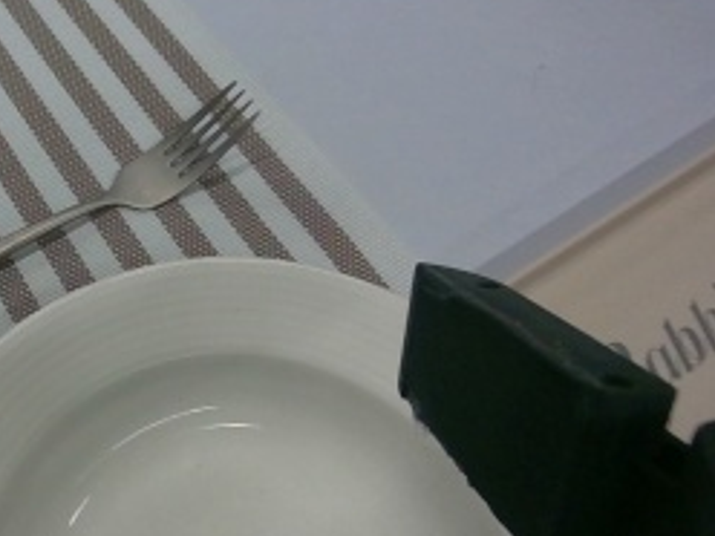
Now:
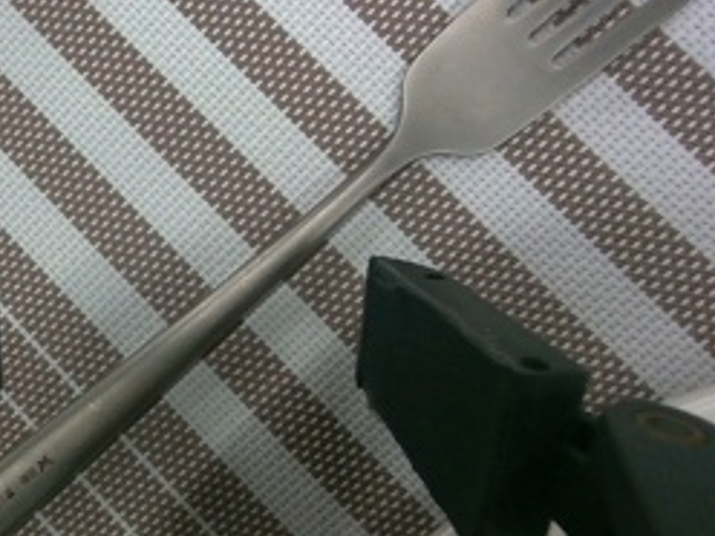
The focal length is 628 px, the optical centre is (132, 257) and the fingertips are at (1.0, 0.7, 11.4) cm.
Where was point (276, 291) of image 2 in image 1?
[35, 252]
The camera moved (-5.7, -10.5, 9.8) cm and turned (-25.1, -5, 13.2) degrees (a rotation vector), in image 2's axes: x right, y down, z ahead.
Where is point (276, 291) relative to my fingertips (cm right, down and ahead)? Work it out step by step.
Same point in image 1: (35, 252)
Lens distortion: small
With the camera's turn undone = (35, 252) rotated by (25.1, 5, -13.2) degrees = (52, -20)
Parallax in y = -20 − 291 = -311 px
Pixels from centre = -20 − 257 = -277 px
Depth = (focal length × move down − pixels from centre × move ahead) / parallax = (628 × (-10.5) − (-277) × 9.8) / (-311) = (-6594 − (-2714.6)) / (-311) = -3879.4 / (-311) = 12.5 cm
Right of the camera = (x − centre x) × depth / focal length = (276 − 132) × 12.5 / 628 = 2.9 cm
Down from the camera = (y − centre y) × depth / focal length = (291 − 257) × 12.5 / 628 = 0.7 cm
From the fingertips = (right, down, depth) − fingertips = (2.9, 0.7, 12.5) − (1.0, 0.7, 11.4) = (1.9, 0.0, 1.1) cm
Between the fingers? maybe
